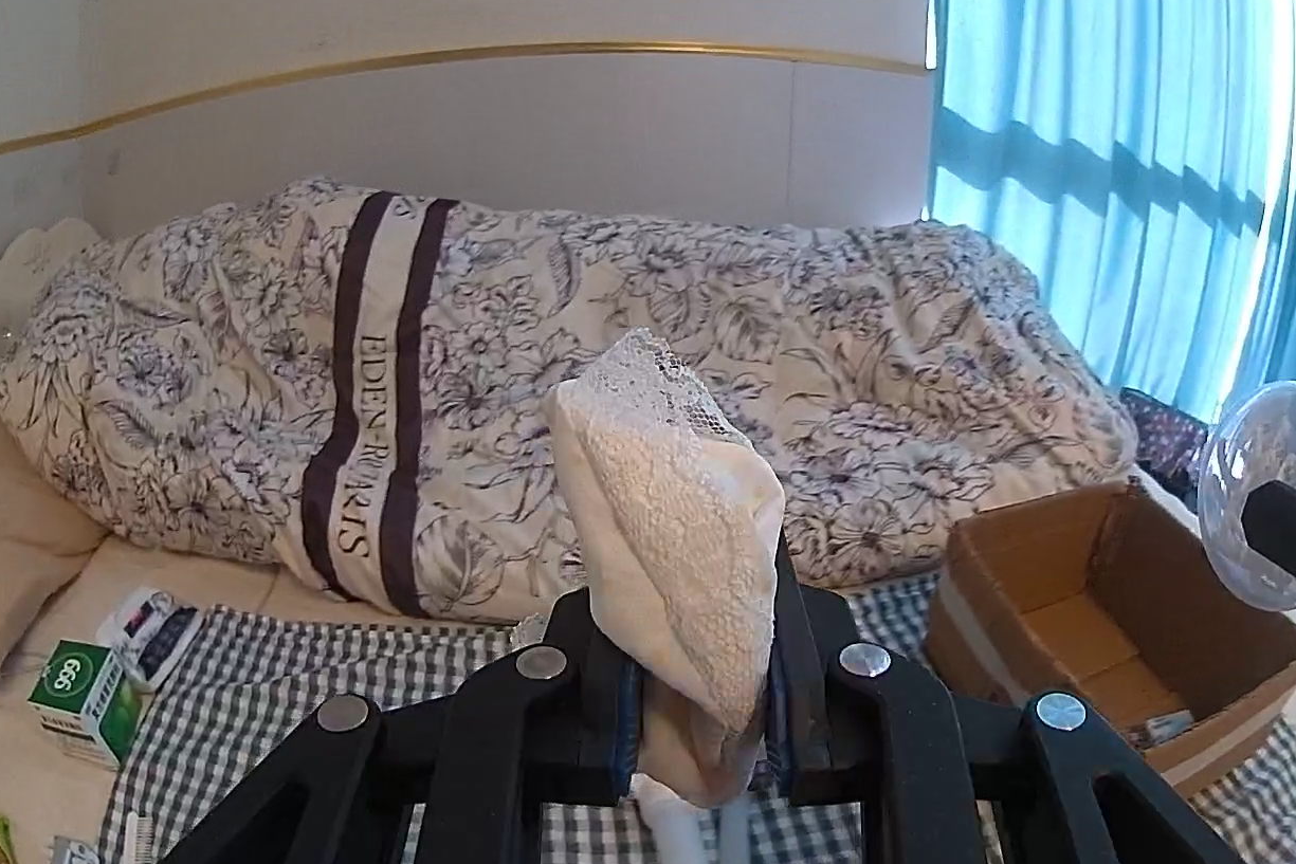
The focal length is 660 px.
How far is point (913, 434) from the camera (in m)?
0.74
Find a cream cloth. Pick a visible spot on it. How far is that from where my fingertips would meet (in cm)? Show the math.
Where the fingertips would meet: at (694, 544), depth ≈ 13.1 cm
Cream cloth: at (676, 509), depth ≈ 8.7 cm
Ahead = object depth − fingertip depth = 8.7 − 13.1 = -4.4 cm
Right of the fingertips ≈ -0.2 cm
Down from the fingertips ≈ -1.7 cm
Total distance = √(ahead² + right² + down²) = √((-4.4)² + (-0.2)² + (-1.7)²) = 4.7 cm
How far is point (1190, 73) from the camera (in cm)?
139.7
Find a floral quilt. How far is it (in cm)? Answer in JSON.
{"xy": [317, 375], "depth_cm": 75.6}
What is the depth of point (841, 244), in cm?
97.7
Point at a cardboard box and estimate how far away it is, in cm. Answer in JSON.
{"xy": [1081, 590], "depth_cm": 58.1}
